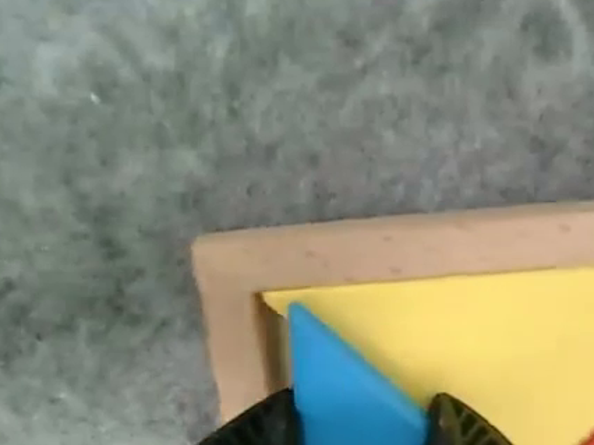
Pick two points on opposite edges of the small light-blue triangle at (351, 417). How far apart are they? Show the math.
True span ≈ 2.3 cm
Opposite edges: (299, 422), (422, 412)
Span in the image = √((422 − 299)² + (422 − 412)²) = 123 px
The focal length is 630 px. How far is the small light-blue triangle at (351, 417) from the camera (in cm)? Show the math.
Distance = focal length × true span / span in the image = 630 × 2.3 / 123 = 11.8 cm
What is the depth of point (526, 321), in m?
0.118
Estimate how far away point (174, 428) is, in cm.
13.3
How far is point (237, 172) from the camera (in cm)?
11.3
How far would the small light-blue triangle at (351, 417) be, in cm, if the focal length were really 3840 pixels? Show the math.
Distance = focal length × true span / span in the image = 3840 × 2.3 / 123 = 71.8 cm
